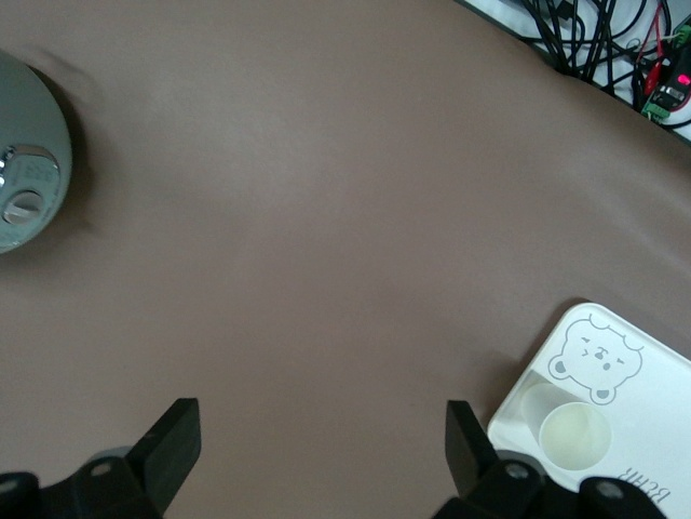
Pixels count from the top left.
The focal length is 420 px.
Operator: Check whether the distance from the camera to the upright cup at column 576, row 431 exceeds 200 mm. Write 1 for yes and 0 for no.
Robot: 1
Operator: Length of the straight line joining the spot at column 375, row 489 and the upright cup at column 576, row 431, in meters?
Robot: About 0.253 m.
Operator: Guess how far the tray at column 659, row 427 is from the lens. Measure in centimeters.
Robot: Close to 51.3 cm.
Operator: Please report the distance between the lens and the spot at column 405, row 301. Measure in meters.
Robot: Maybe 0.514 m.
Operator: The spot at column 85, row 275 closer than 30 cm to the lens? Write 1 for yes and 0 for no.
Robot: 0
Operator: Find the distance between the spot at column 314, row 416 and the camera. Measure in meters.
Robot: Roughly 0.531 m from the viewpoint.
